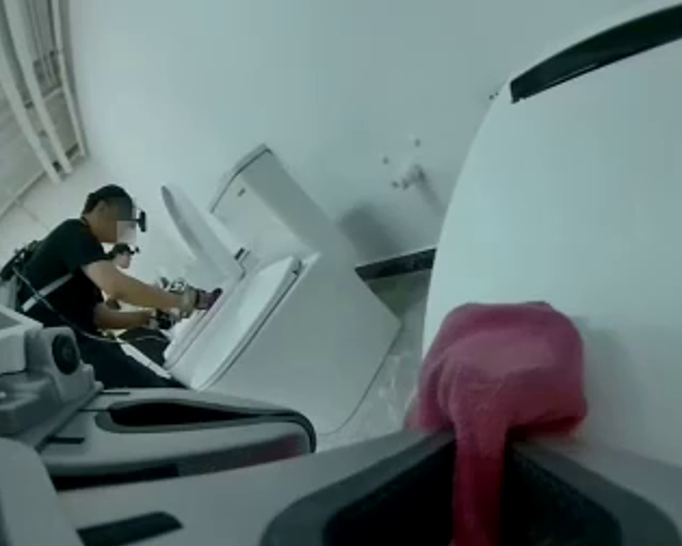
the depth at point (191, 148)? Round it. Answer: Point (191, 148) has a depth from the camera of 69 inches.
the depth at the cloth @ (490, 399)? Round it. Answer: The cloth @ (490, 399) has a depth from the camera of 3 inches.
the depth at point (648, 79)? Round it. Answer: Point (648, 79) has a depth from the camera of 6 inches.
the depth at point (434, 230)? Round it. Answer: Point (434, 230) has a depth from the camera of 42 inches.
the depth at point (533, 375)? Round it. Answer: Point (533, 375) has a depth from the camera of 3 inches.
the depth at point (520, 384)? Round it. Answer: Point (520, 384) has a depth from the camera of 3 inches.
